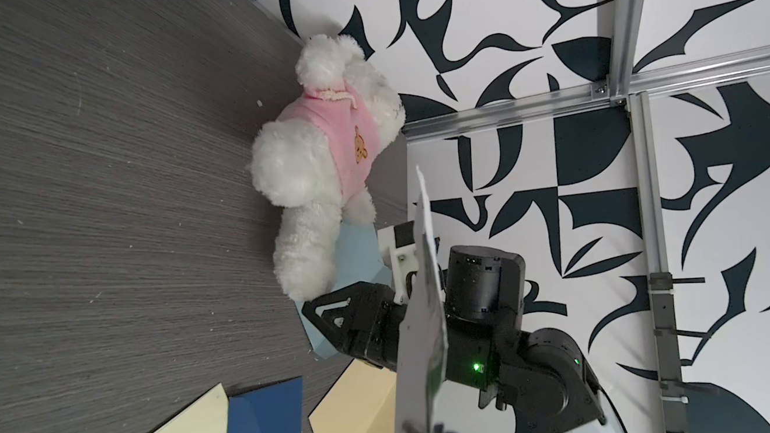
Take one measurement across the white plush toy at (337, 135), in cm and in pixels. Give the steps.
Physical span ~ 24.6 cm
Edges: (273, 258), (373, 67)
Span in pixels = sqrt((373 - 273)**2 + (258 - 67)**2) = 216 px
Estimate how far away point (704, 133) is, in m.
0.672
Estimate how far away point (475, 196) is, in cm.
81.0
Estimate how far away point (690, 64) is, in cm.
66.2
